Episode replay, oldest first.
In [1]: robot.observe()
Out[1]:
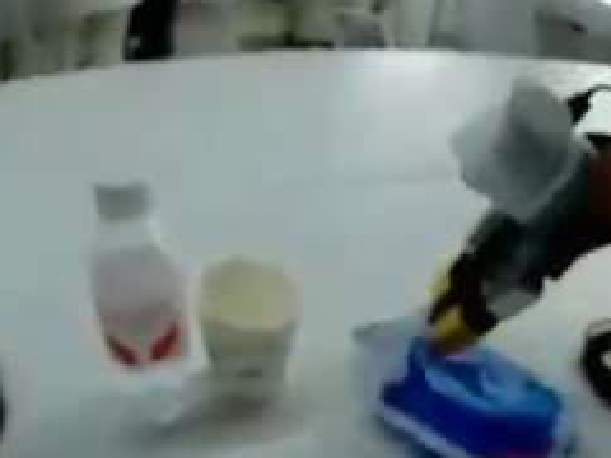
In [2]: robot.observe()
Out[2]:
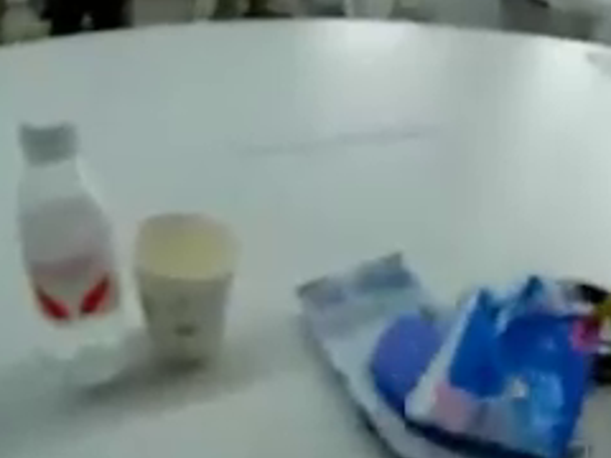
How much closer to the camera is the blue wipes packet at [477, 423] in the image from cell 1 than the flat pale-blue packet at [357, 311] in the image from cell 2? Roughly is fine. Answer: 5 cm
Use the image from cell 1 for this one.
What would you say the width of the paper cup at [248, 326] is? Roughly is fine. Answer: roughly 6 cm
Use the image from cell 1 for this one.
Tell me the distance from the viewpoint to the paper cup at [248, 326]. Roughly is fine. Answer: roughly 32 cm
